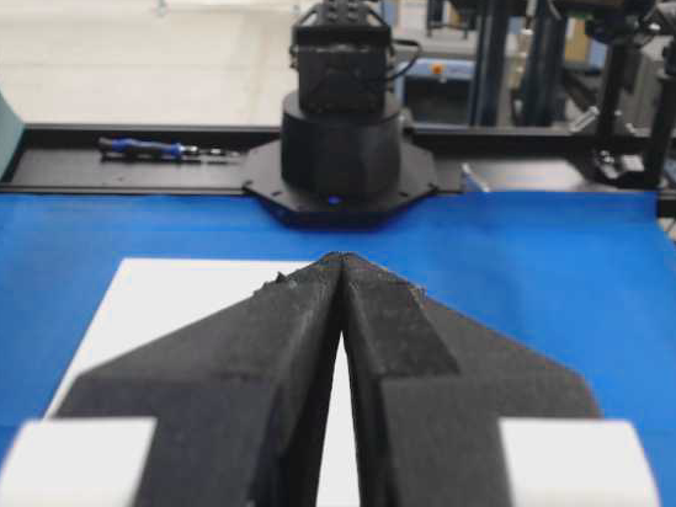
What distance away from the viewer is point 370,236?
2.394 ft

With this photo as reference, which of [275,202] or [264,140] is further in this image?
[264,140]

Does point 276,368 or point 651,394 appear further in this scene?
point 651,394

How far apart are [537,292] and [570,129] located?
1.096 feet

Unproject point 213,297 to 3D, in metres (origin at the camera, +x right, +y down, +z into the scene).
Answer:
(-0.101, 0.035, 0.636)

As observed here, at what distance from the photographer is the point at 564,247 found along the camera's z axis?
720 millimetres

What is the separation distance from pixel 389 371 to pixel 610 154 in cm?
86.9

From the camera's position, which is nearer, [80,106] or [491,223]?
[491,223]

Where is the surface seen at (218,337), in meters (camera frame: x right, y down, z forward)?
(-0.016, 0.012, 0.108)

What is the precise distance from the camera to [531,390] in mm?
82

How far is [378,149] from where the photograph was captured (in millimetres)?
750

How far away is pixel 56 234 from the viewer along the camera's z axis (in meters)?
0.719

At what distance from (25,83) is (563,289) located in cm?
296.2

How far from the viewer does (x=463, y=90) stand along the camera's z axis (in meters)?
2.581

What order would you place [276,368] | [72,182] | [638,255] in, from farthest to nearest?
[72,182] → [638,255] → [276,368]

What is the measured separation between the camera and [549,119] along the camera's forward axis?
1793 millimetres

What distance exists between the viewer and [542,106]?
1768mm

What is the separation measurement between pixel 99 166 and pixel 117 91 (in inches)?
92.96

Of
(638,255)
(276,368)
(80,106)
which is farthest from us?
(80,106)

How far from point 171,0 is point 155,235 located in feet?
11.640

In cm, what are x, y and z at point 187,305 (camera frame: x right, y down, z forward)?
(-12.0, 4.2, 62.7)

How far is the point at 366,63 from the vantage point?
71.4cm

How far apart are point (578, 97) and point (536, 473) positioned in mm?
2741
